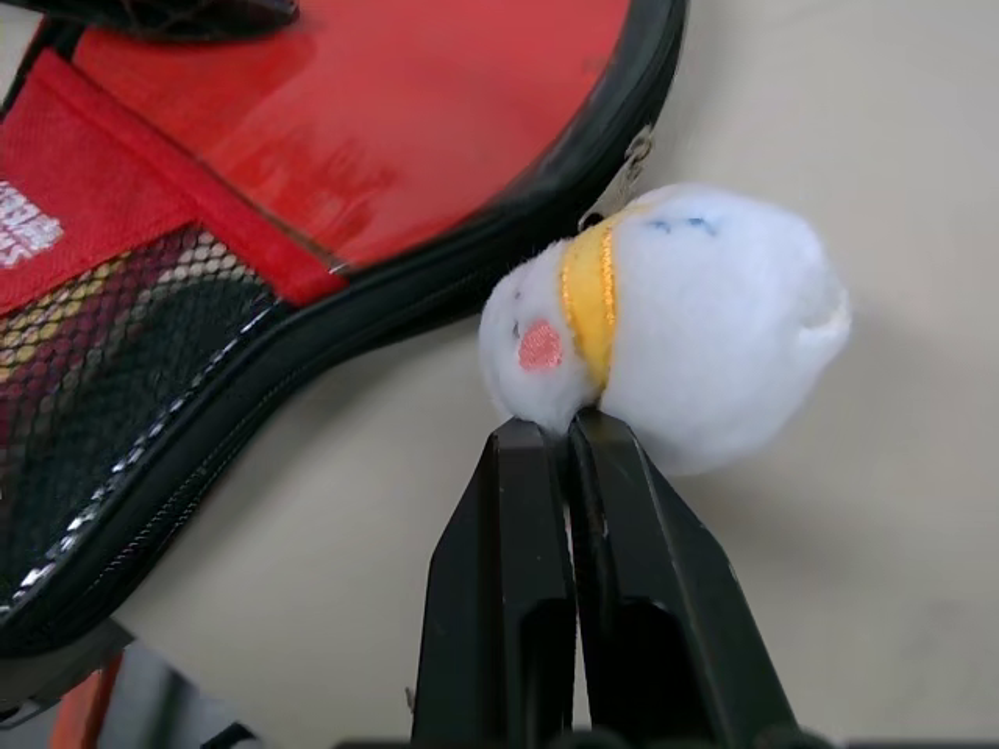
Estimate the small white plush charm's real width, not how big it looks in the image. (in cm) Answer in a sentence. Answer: The width of the small white plush charm is 5.2 cm.
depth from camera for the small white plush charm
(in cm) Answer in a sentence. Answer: The distance from the camera to the small white plush charm comes out to 8.5 cm.
